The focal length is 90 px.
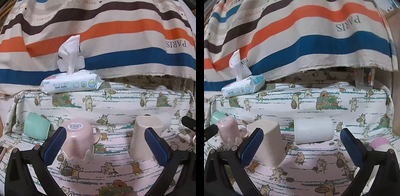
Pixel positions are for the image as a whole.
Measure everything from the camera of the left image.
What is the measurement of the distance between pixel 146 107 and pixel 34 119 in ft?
1.325

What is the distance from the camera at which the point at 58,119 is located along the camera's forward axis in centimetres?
31.5

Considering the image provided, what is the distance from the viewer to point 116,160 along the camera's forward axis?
18.9cm

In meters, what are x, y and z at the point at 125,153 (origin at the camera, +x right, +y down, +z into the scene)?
(0.074, 0.150, 0.211)

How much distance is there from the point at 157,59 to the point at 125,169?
1.183 feet

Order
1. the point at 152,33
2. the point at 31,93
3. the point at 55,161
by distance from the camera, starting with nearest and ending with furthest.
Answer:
the point at 55,161 < the point at 152,33 < the point at 31,93

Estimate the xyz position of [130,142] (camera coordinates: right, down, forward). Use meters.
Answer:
(0.101, 0.141, 0.255)

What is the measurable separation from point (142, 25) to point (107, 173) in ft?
1.632

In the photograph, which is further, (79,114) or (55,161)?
(79,114)

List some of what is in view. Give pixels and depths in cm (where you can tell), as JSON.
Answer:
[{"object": "baby wipes pack", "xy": [71, 83], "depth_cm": 28.2}, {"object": "striped cloth", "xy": [105, 37], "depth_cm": 31.1}, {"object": "pink cup", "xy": [79, 139], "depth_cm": 16.5}, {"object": "mint cup", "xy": [36, 128], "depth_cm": 24.4}, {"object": "cream cup", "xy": [143, 138]}]

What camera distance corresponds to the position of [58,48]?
0.308m

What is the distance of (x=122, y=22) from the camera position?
0.276m

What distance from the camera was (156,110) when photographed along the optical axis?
0.319 metres

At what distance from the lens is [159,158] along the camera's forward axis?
56 mm

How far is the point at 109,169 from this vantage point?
0.161 metres

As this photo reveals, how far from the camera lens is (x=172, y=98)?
321 millimetres

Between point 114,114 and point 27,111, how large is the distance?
34.9 centimetres
